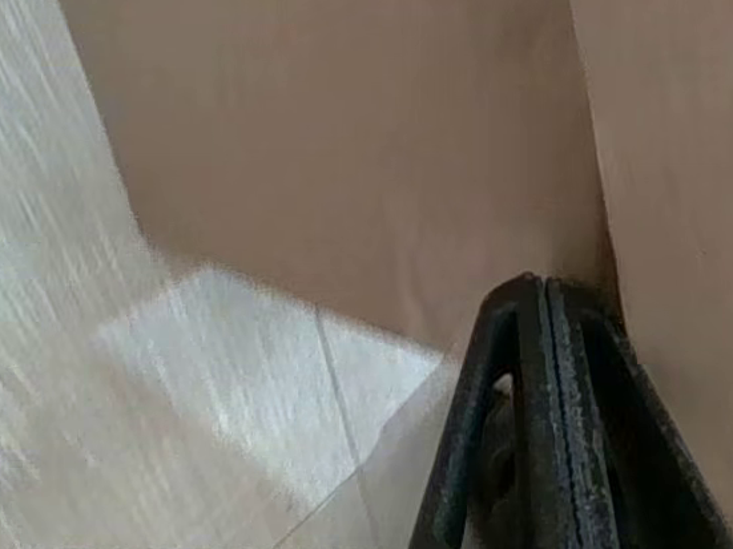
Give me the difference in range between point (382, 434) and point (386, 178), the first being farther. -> approx. 17.9 cm
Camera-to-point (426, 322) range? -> approx. 16.2 cm
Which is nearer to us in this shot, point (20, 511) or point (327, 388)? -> point (20, 511)
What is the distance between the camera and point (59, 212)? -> approx. 22.0 cm
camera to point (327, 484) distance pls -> approx. 31.4 cm
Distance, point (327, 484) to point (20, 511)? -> approx. 11.7 cm
